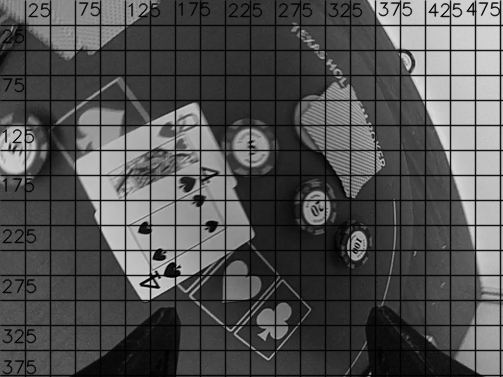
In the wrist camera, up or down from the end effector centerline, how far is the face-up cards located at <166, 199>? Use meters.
0.008 up
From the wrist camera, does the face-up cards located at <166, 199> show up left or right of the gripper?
left
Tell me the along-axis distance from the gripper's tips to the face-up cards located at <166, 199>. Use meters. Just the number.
0.082
